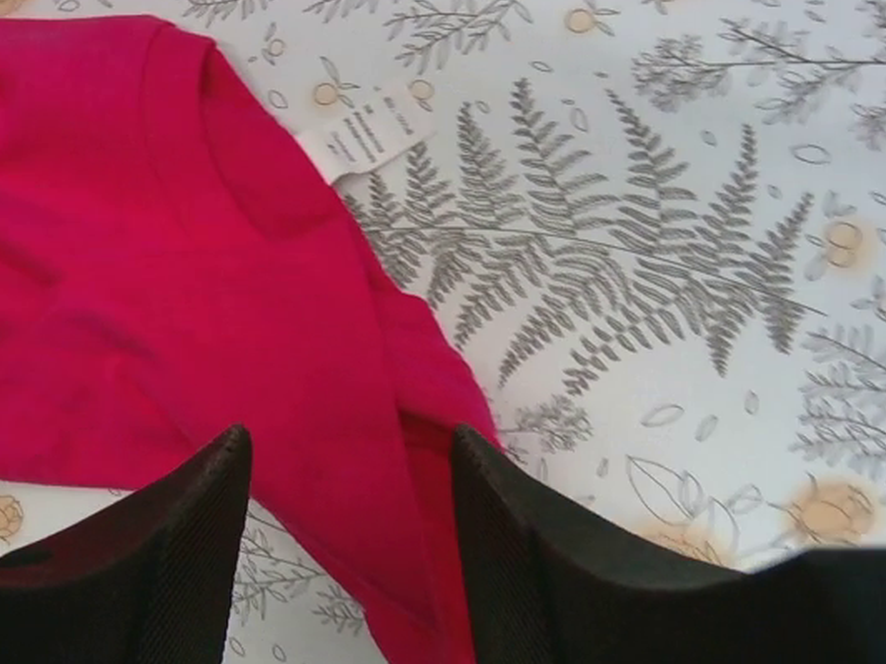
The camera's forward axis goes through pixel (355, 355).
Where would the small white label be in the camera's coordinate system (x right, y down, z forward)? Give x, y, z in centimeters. (1.2, -8.0, 22.5)
